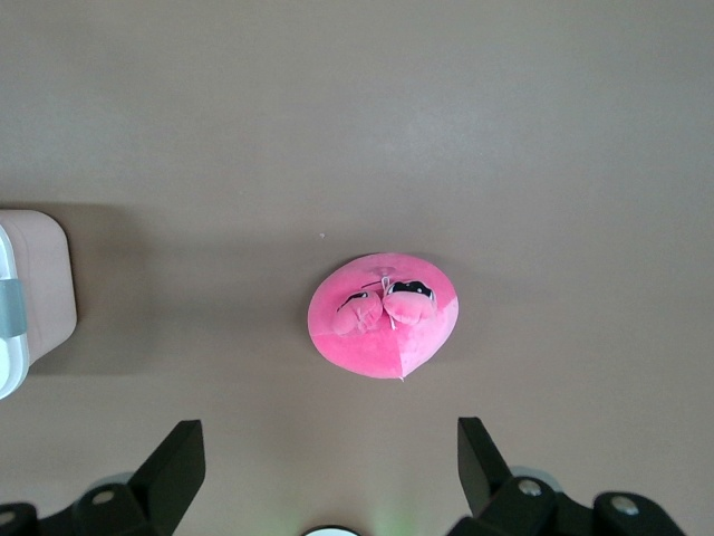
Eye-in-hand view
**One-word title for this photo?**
Plush

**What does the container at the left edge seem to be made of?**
It seems to be made of plastic.

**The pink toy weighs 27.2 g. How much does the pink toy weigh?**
The pink toy weighs 27.2 g.

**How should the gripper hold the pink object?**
Gently, around its sides.

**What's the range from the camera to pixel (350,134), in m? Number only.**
0.570

